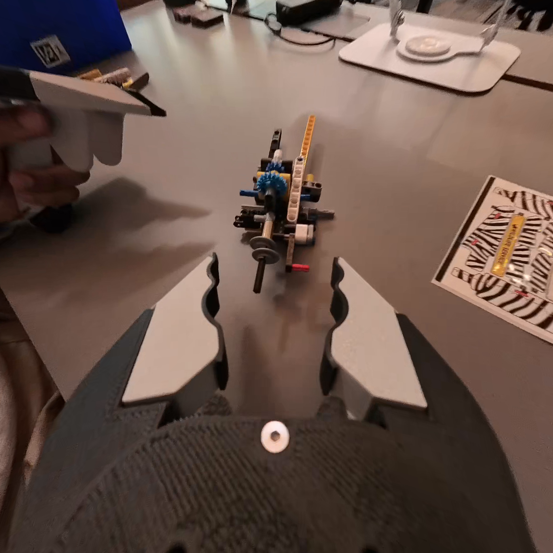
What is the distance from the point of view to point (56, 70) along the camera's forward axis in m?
0.39

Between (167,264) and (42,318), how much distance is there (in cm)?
10.3

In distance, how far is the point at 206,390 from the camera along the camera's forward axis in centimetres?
7.0

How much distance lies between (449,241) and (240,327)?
0.616 feet

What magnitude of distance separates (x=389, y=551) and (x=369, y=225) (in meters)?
0.21

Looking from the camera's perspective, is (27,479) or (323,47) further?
(323,47)

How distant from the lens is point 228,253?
0.674 ft

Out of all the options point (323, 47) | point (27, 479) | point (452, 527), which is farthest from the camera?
point (323, 47)

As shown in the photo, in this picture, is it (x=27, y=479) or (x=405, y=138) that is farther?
(x=405, y=138)

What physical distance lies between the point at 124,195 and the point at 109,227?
0.04 meters

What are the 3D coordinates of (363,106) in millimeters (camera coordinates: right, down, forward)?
(113, -222, 303)

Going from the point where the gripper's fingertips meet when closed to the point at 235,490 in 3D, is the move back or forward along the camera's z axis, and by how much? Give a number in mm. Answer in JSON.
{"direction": "back", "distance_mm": 110}

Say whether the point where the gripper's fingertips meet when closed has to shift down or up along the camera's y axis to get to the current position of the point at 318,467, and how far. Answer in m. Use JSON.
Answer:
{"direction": "down", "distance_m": 0.052}

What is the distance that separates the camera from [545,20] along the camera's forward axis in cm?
136.6

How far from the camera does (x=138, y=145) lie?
0.29 meters

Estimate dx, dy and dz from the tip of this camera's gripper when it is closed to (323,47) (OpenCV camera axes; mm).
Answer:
(81, -378, 245)

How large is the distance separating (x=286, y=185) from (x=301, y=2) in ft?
1.76

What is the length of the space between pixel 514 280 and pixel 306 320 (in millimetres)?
161

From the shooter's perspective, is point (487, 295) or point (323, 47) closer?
point (487, 295)

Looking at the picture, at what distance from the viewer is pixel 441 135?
26.4 centimetres

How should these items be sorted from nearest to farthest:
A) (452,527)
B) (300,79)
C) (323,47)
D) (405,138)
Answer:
(452,527) → (405,138) → (300,79) → (323,47)

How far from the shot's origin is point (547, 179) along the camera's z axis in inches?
8.72

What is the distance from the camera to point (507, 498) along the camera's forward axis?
4.5cm

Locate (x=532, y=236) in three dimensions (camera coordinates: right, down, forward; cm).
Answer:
(21.4, -3.4, 19.4)

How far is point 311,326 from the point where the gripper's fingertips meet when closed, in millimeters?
60

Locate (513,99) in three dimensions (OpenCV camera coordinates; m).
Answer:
(0.294, -0.219, 0.287)

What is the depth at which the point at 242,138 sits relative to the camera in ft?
0.94
